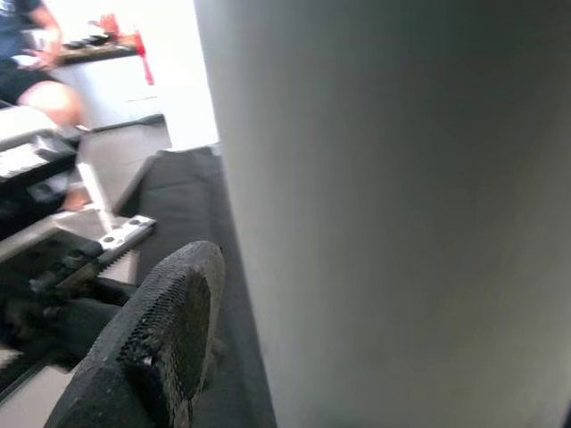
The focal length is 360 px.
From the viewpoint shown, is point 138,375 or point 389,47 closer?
point 389,47

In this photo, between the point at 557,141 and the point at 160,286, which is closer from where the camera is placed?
the point at 557,141

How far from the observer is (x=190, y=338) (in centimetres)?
7.1

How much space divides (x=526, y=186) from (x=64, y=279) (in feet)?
0.505

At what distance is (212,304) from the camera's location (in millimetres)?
83

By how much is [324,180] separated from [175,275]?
0.146ft

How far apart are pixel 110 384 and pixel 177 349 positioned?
0.012 meters

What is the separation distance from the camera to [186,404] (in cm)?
6.7

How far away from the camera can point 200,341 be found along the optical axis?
75 millimetres

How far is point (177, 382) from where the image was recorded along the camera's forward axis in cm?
6.5

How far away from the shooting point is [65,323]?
131 millimetres

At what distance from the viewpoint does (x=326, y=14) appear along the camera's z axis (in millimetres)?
38

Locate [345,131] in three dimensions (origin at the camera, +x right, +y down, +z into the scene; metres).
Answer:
(0.007, -0.010, 0.044)

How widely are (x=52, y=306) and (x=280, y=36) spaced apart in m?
0.143

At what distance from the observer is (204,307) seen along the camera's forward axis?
3.10 inches

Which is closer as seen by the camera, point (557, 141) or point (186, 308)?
point (557, 141)

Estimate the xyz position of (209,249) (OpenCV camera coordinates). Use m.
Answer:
(-0.019, 0.010, 0.092)

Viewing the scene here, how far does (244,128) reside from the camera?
0.050 m

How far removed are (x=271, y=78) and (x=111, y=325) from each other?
2.10 inches

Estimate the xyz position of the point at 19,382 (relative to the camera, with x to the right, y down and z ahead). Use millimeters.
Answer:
(-105, 68, 143)
